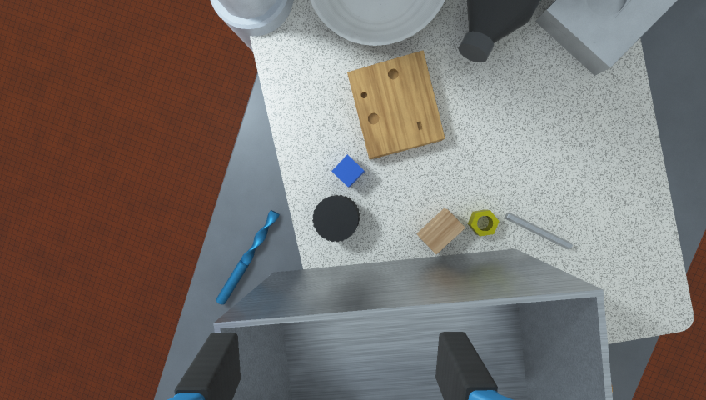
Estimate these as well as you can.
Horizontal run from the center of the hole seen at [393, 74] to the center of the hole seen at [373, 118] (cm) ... 5.0
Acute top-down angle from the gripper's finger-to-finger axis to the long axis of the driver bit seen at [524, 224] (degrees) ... 26
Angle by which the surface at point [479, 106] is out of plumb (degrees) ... 90
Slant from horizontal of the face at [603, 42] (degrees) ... 0
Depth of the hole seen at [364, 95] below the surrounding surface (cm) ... 0.5
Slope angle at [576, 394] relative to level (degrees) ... 90
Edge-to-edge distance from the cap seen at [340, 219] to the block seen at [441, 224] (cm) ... 6.5
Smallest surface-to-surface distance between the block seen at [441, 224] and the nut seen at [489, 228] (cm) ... 0.8
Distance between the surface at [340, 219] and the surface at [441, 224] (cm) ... 10.5
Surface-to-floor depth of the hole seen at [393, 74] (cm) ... 0.6
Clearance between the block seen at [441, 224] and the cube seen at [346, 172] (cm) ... 9.0
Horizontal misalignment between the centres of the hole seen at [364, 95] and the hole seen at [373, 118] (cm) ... 2.7
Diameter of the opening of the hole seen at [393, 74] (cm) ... 1.1
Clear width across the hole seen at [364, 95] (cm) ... 0.7
